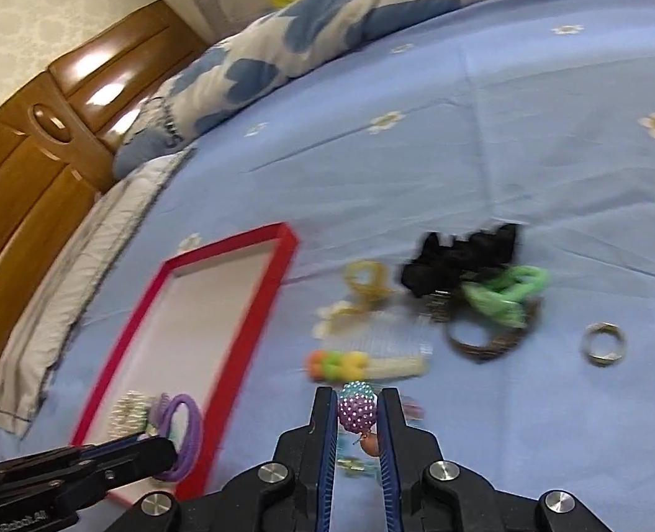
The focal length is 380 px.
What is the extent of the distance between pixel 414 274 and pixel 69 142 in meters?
1.274

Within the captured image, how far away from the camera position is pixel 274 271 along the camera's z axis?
1.134 ft

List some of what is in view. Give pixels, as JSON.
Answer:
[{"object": "metal ring", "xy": [604, 344]}, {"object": "colourful bead bracelet", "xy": [357, 413]}]

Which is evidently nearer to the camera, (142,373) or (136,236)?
(142,373)

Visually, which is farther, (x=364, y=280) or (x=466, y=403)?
(x=364, y=280)

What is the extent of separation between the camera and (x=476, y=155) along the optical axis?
330 millimetres

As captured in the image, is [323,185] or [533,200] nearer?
[533,200]

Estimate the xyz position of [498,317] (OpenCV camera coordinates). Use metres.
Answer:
(0.095, 0.027, 0.196)

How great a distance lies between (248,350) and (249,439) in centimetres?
7.5

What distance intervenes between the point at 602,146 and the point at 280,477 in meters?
0.340

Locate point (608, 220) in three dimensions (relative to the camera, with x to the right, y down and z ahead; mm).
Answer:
(192, -37, 211)

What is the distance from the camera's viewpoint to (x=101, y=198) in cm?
101.5

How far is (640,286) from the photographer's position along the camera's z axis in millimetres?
169

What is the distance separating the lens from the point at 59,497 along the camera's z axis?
4.19 inches

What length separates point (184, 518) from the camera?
0.061 metres

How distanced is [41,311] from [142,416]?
0.535 meters

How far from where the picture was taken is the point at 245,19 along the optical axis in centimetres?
153.1

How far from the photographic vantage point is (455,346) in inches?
8.49
